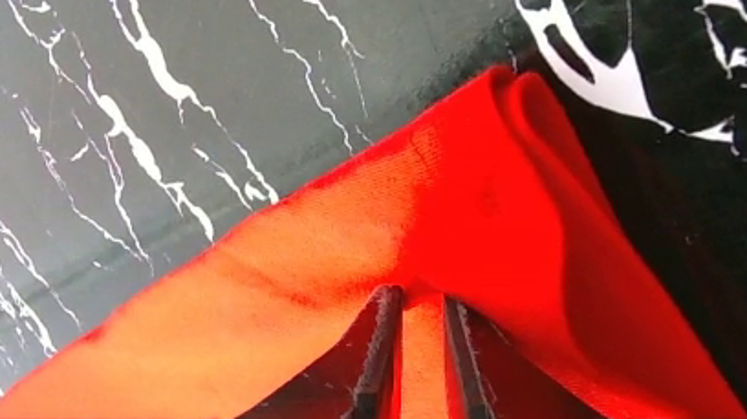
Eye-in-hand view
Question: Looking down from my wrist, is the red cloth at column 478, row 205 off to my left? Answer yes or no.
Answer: No.

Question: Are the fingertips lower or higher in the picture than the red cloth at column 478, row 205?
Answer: Lower.

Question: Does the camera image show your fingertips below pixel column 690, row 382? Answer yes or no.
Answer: No.

